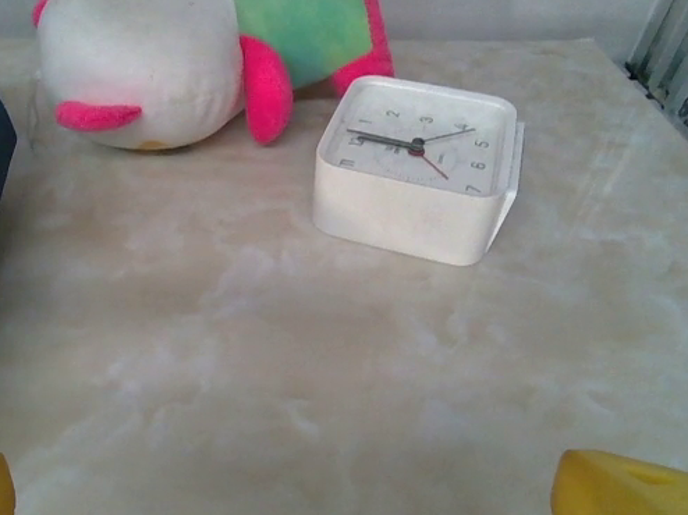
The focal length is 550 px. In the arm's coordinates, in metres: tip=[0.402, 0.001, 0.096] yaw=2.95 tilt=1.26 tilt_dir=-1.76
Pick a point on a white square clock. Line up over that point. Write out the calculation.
White square clock: at (418, 167)
Where the gripper would land: below the image
Offset right in the image ≈ 0.063 m
Offset up in the image ≈ 0.171 m
Image right, in the arm's axes = (cos(yaw), sin(yaw)) = (cos(2.95), sin(2.95)) = (-0.982, 0.190)
Image up, in the arm's axes = (-sin(yaw), cos(yaw)) = (-0.190, -0.982)
Move = offset right * image right + offset up * image up = 0.063 * (-0.982, 0.190) + 0.171 * (-0.190, -0.982) = (-0.094, -0.156) m
Target = tip + move = (0.402, 0.001) + (-0.094, -0.156) = (0.308, -0.155) m
Distance to move = sqrt((-0.094)^2 + (-0.156)^2) = 0.182 m
Lined up to begin with (within 0.02 m)? 0.182 >= 0.02, so no
